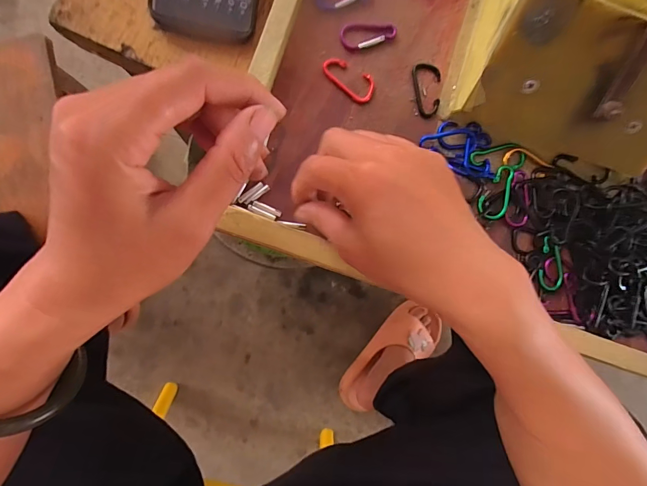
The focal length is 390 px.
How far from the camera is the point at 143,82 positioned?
141 mm

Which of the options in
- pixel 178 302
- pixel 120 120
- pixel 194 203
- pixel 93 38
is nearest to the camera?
pixel 120 120

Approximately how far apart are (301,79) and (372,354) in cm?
58.8

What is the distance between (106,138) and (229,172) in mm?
45

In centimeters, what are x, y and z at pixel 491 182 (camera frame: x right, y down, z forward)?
(13.5, -4.8, 31.1)

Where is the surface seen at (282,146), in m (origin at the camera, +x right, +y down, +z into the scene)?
(-0.031, -0.073, 0.294)

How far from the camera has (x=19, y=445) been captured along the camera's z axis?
0.224 m

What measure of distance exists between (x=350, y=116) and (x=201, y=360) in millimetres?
631

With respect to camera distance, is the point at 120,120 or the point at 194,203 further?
the point at 194,203

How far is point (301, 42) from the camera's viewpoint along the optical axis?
0.302 m

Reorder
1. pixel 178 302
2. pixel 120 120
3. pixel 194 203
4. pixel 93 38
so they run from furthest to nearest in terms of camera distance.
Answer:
pixel 178 302 > pixel 93 38 > pixel 194 203 > pixel 120 120

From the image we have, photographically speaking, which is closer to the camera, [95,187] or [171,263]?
[95,187]

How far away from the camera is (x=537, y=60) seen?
262 millimetres

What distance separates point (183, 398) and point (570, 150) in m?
0.750

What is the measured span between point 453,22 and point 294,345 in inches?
25.08

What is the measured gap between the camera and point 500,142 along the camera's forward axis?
314 millimetres

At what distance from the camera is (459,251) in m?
0.199

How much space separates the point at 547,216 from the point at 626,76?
0.105 m

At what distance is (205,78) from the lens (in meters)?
0.148

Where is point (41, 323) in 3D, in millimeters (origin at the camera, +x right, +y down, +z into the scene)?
(-120, 34, 165)

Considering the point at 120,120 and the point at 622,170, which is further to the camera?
the point at 622,170

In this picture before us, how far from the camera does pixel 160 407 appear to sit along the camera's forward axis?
0.688 m

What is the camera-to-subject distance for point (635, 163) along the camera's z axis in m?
0.295
